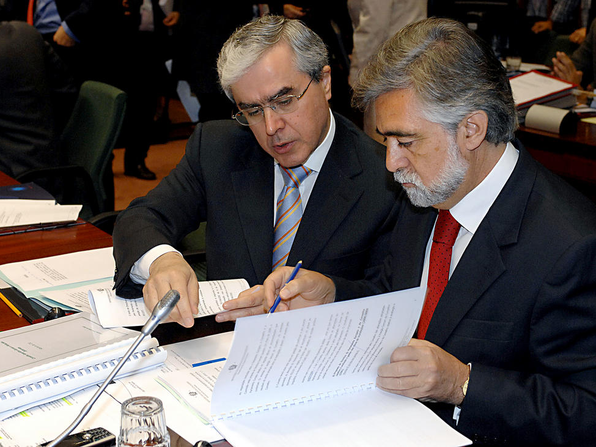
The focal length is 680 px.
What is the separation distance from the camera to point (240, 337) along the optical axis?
3.70 feet

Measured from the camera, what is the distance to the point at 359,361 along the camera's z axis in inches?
50.7

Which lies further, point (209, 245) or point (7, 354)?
point (209, 245)

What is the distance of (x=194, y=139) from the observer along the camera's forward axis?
2.17 m

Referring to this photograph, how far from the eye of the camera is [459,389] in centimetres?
136

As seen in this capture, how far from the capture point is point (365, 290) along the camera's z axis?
71.2 inches

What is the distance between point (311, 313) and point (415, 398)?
12.2 inches

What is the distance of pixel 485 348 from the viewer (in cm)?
145

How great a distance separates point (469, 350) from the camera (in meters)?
1.47

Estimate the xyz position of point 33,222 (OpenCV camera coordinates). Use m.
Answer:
(-0.89, 0.00, 2.30)

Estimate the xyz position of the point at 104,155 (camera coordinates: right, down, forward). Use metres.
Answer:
(-0.91, -0.32, 3.20)

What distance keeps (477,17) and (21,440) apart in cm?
554

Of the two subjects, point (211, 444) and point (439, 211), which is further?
point (439, 211)

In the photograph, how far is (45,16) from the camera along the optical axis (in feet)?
17.1

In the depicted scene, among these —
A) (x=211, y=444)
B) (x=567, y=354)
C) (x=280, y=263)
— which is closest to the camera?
(x=211, y=444)

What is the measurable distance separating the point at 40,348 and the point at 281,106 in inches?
35.8

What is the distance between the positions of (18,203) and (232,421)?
1.60 meters

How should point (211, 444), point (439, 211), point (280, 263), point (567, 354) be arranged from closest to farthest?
point (211, 444) < point (567, 354) < point (439, 211) < point (280, 263)

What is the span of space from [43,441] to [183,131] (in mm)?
6359

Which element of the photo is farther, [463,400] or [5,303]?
[5,303]

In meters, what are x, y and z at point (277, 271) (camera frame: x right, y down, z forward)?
(-0.04, 0.11, 1.52)

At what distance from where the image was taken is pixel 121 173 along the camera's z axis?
5932mm

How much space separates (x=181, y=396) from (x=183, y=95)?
236 inches
